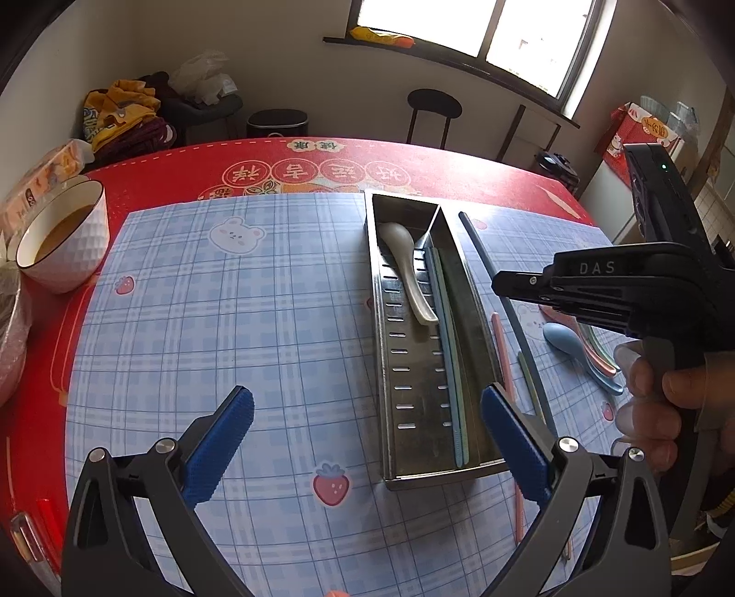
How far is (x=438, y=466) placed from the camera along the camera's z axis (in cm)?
18.3

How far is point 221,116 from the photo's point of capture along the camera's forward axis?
0.699 meters

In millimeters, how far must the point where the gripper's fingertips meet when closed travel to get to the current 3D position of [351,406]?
82

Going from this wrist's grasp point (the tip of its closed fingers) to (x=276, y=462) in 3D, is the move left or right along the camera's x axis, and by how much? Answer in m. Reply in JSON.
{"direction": "left", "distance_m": 0.061}

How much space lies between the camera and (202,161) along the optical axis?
0.365 m

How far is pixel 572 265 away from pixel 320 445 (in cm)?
19.0

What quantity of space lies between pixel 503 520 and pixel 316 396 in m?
0.187

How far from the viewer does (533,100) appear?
3.351ft

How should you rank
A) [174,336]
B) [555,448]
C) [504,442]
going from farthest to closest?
[174,336] → [504,442] → [555,448]

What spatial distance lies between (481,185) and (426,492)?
0.500 meters

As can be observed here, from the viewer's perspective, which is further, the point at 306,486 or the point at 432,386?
the point at 432,386

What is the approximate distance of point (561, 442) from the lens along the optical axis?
0.205ft

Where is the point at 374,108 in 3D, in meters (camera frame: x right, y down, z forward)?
(0.038, -0.857, 1.012)

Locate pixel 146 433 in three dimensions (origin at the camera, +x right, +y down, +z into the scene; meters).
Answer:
(-0.166, 0.097, 0.150)

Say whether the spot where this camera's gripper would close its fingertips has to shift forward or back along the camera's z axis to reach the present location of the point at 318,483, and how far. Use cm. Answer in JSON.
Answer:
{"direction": "forward", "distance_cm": 3.3}

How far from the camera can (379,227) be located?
323 millimetres

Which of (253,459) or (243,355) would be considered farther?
(243,355)

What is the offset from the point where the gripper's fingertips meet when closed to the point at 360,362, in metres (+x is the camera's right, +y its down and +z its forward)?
(-0.004, 0.011, 0.093)

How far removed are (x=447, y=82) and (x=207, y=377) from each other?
1393 millimetres

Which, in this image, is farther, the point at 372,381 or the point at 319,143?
the point at 319,143

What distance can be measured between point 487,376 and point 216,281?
0.252 m

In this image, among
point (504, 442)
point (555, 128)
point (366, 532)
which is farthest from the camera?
point (555, 128)

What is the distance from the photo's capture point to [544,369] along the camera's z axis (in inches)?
9.87

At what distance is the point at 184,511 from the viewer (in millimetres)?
41

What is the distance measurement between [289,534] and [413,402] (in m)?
0.138

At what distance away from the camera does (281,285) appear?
25.3cm

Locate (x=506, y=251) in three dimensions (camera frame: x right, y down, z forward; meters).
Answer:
(0.197, -0.075, 0.355)
